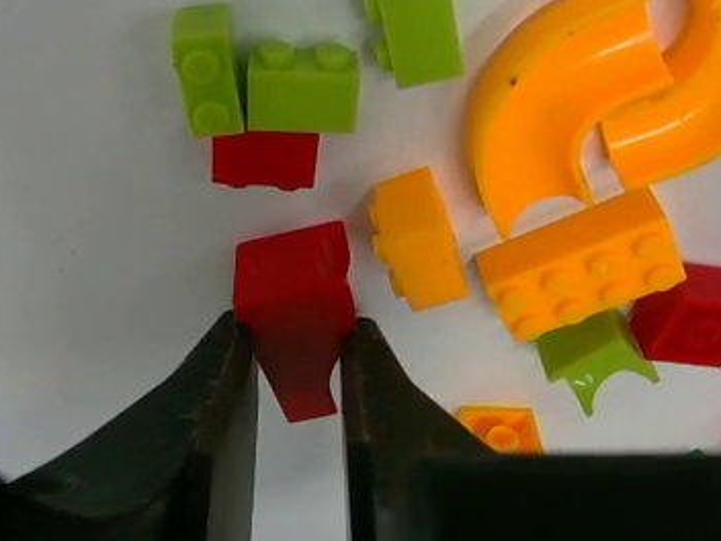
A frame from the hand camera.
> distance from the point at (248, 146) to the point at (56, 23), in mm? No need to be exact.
32 mm.
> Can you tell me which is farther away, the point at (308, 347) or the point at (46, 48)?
The point at (308, 347).
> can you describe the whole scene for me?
a dark two-fingered gripper is reaching in from the bottom and has a red block between its fingers. around it on a pale surface are green, orange and red toy bricks. there are also some curved orange pieces toward the top right.
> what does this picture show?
it's a close-up from a gripper's camera of colourful toy building blocks on a pale surface.
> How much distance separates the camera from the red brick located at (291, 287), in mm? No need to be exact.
131 mm.
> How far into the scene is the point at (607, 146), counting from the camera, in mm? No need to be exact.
123 mm.
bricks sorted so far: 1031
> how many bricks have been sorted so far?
1031 bricks
